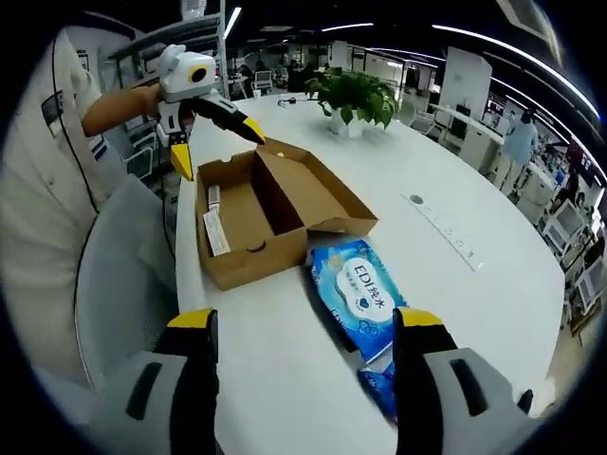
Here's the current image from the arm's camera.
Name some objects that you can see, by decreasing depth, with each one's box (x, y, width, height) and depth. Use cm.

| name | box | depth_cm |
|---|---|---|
| gray office chair | [274, 66, 14, 21] | 483.5 |
| gray office chair | [253, 70, 19, 21] | 421.6 |
| gray office chair | [410, 111, 30, 25] | 222.5 |
| green potted plant | [305, 68, 91, 69] | 60.4 |
| brown cardboard box | [195, 138, 182, 152] | 37.4 |
| white power strip | [401, 193, 82, 78] | 35.7 |
| blue wet wipes pack | [312, 240, 96, 123] | 27.8 |

